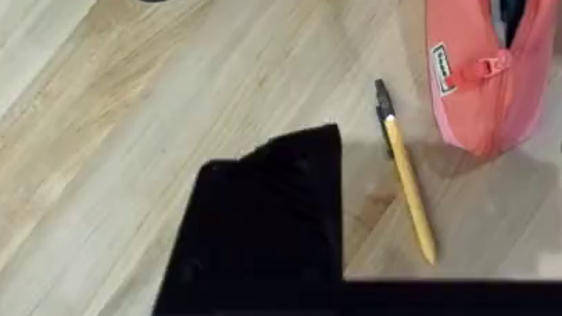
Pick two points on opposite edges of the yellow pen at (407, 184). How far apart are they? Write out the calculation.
Actual size ~ 14.8 cm
Opposite edges: (375, 80), (433, 264)
Size in the image = sqrt((433 - 375)**2 + (264 - 80)**2) = 193 px
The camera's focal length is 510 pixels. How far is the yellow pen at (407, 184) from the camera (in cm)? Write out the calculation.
Distance = focal length * actual size / size in the image = 510 * 14.8 / 193 = 39.1 cm
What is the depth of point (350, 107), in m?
0.413
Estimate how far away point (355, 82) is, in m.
0.417
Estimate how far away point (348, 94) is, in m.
0.416
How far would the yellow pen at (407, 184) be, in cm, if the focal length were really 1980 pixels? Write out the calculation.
Distance = focal length * actual size / size in the image = 1980 * 14.8 / 193 = 151.8 cm
